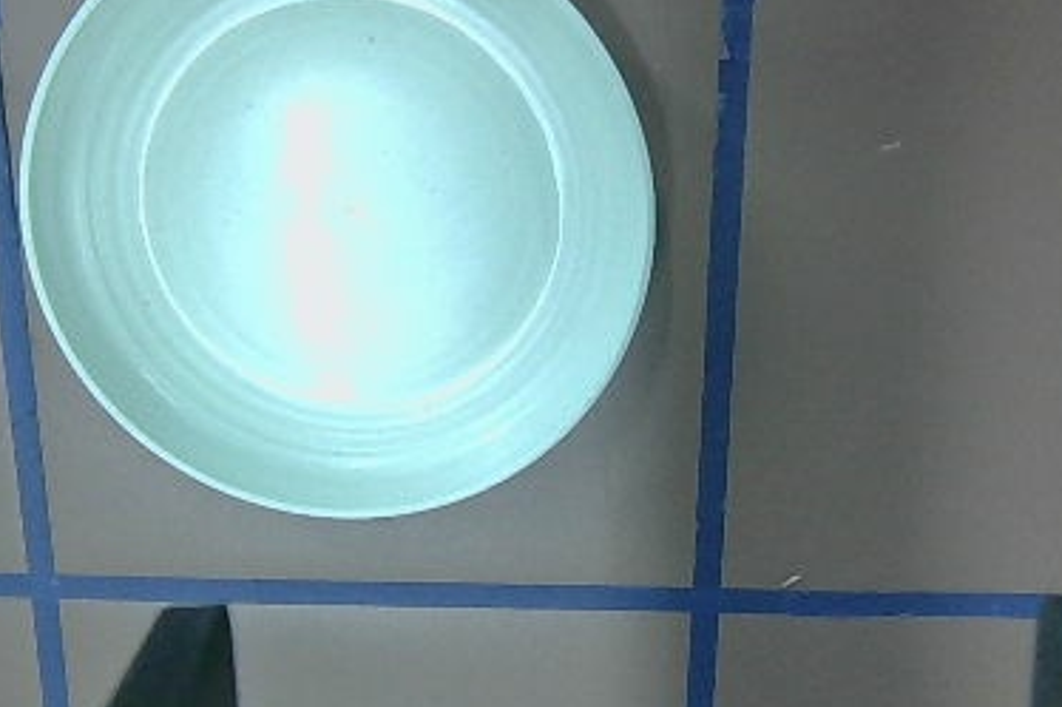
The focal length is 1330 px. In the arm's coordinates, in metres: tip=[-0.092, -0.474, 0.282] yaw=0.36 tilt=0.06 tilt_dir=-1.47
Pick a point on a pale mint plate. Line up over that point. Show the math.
Pale mint plate: at (339, 180)
Going straight down, the gripper lands at: (605, 203)
Gap right in the picture ≈ -0.085 m
Gap up in the picture ≈ 0.007 m
Picture right, in the arm's axes = (cos(yaw), sin(yaw)) = (cos(0.36), sin(0.36)) = (0.936, 0.352)
Picture up, in the arm's axes = (-sin(yaw), cos(yaw)) = (-0.352, 0.936)
Move = gap right * picture right + gap up * picture up = -0.085 * (0.936, 0.352) + 0.007 * (-0.352, 0.936) = (-0.082, -0.023) m
Goal = tip + move = (-0.092, -0.474) + (-0.082, -0.023) = (-0.174, -0.497) m
Distance to move = sqrt((-0.082)^2 + (-0.023)^2) = 0.085 m
Lined up before the move (within 0.02 m)? 0.085 >= 0.02, so no
